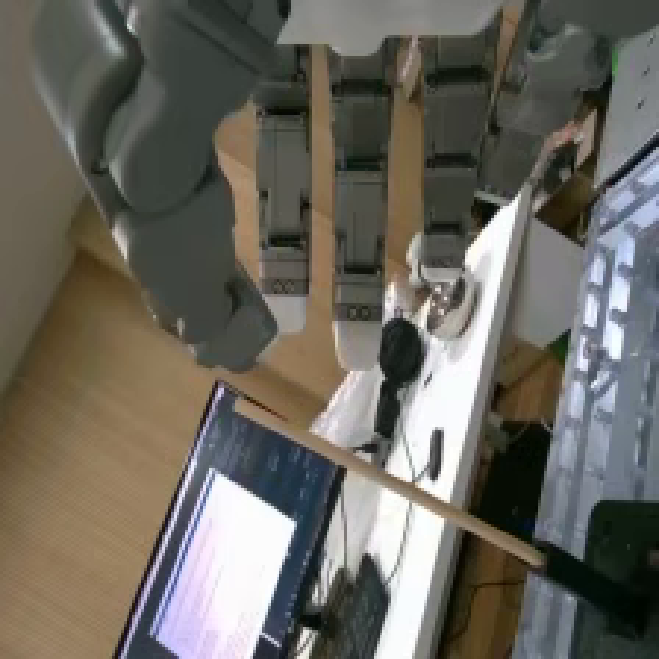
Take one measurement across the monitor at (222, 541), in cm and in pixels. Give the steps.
True span ~ 33.2 cm
Edge pixels: (165, 520), (316, 576)
Span in pixels = sqrt((316 - 165)**2 + (576 - 520)**2) = 161 px
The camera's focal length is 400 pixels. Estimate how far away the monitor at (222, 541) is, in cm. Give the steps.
Distance from the camera = focal length * true span / span in pixels = 400 * 33.2 / 161 = 82.5 cm
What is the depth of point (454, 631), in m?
1.62
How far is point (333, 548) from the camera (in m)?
1.01
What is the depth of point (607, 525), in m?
0.18
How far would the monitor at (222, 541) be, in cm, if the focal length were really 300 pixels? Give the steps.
Distance from the camera = focal length * true span / span in pixels = 300 * 33.2 / 161 = 61.9 cm
